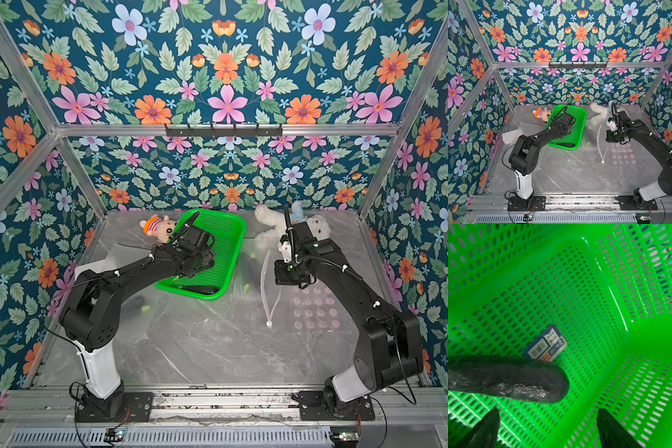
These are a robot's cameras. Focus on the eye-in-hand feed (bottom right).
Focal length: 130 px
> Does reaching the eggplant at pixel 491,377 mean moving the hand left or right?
Left.
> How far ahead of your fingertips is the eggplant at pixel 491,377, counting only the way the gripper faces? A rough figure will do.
3 centimeters.
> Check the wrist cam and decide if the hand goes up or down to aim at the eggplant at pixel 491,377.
Up.
